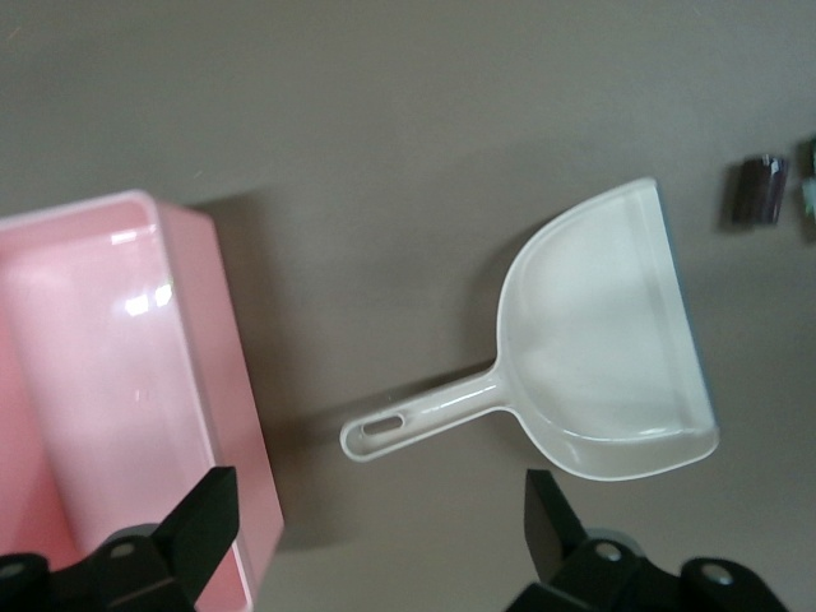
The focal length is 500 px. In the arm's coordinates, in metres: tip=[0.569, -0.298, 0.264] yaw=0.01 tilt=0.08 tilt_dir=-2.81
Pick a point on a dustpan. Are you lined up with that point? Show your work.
Dustpan: at (612, 344)
Spot straight below the gripper: (422, 347)
Error right in the image ~ 0.162 m
Error up in the image ~ 0.002 m
Image right, in the arm's axes = (cos(yaw), sin(yaw)) = (cos(0.01), sin(0.01)) = (1.000, 0.010)
Image up, in the arm's axes = (-sin(yaw), cos(yaw)) = (-0.010, 1.000)
Move = error right * image right + error up * image up = 0.162 * (1.000, 0.010) + 0.002 * (-0.010, 1.000) = (0.162, 0.004) m
New position = tip + move = (0.569, -0.298) + (0.162, 0.004) = (0.731, -0.294) m
Distance to move = sqrt(0.162**2 + 0.004**2) = 0.162 m
Lined up (within 0.02 m)? 0.162 >= 0.02, so no
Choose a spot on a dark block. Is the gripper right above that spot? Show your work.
Dark block: at (761, 190)
Spot straight below the gripper: (422, 347)
Error right in the image ~ 0.274 m
Error up in the image ~ 0.128 m
Image right, in the arm's axes = (cos(yaw), sin(yaw)) = (cos(0.01), sin(0.01)) = (1.000, 0.010)
Image up, in the arm's axes = (-sin(yaw), cos(yaw)) = (-0.010, 1.000)
Move = error right * image right + error up * image up = 0.274 * (1.000, 0.010) + 0.128 * (-0.010, 1.000) = (0.273, 0.131) m
New position = tip + move = (0.569, -0.298) + (0.273, 0.131) = (0.842, -0.167) m
Distance to move = sqrt(0.273**2 + 0.131**2) = 0.303 m
Lined up (within 0.02 m)? 0.303 >= 0.02, so no
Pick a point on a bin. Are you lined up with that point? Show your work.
Bin: at (121, 383)
Spot straight below the gripper: (422, 347)
Error right in the image ~ -0.281 m
Error up in the image ~ -0.034 m
Image right, in the arm's axes = (cos(yaw), sin(yaw)) = (cos(0.01), sin(0.01)) = (1.000, 0.010)
Image up, in the arm's axes = (-sin(yaw), cos(yaw)) = (-0.010, 1.000)
Move = error right * image right + error up * image up = -0.281 * (1.000, 0.010) + (-0.034) * (-0.010, 1.000) = (-0.281, -0.037) m
New position = tip + move = (0.569, -0.298) + (-0.281, -0.037) = (0.288, -0.335) m
Distance to move = sqrt((-0.281)**2 + (-0.037)**2) = 0.283 m
Lined up (within 0.02 m)? 0.283 >= 0.02, so no
